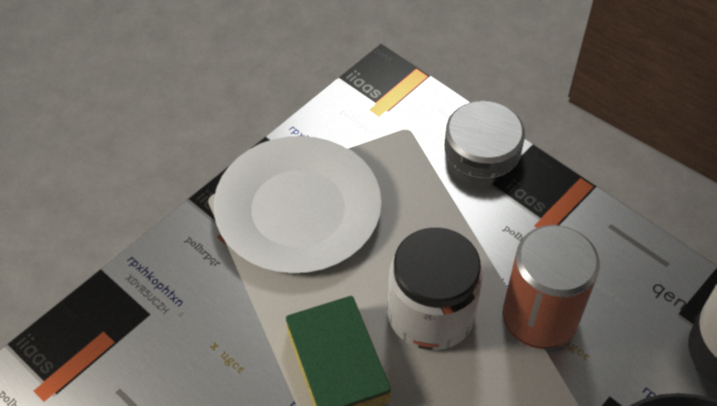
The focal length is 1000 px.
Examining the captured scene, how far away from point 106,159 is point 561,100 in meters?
1.040

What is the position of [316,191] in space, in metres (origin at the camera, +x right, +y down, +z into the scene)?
(-0.044, -0.012, 1.057)

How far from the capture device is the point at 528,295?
34.97 inches

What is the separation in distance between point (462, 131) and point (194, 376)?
1.239 ft

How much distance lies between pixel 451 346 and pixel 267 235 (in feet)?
0.724

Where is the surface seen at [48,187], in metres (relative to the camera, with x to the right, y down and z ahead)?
(-0.670, -0.034, 2.170)

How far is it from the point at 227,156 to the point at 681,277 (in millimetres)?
1372

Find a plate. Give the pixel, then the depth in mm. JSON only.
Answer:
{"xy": [297, 204], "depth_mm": 1048}

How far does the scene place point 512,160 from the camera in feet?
3.475

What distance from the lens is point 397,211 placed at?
1047 millimetres

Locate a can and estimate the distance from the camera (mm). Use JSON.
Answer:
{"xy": [484, 139], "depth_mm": 1059}

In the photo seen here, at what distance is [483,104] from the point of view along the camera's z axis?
3.564 ft

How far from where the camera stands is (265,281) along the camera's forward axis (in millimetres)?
999

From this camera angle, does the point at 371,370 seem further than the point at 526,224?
No

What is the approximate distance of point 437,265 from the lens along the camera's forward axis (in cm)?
89.9

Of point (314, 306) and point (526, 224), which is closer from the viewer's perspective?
point (314, 306)

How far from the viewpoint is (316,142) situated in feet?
3.546

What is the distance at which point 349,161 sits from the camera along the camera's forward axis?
3.502 ft
